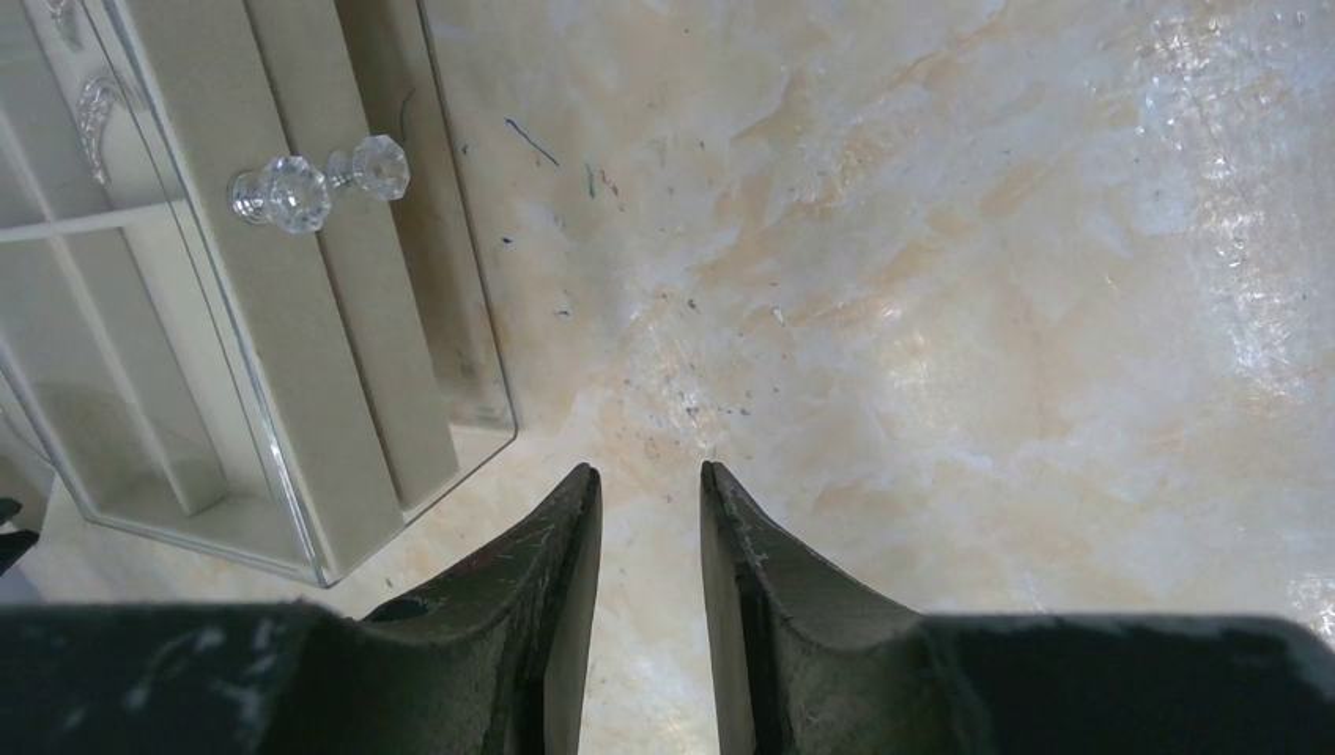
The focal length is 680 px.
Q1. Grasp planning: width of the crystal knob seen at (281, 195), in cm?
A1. Approx. 2.3 centimetres.

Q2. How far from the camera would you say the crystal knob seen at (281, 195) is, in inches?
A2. Approx. 6.5 inches.

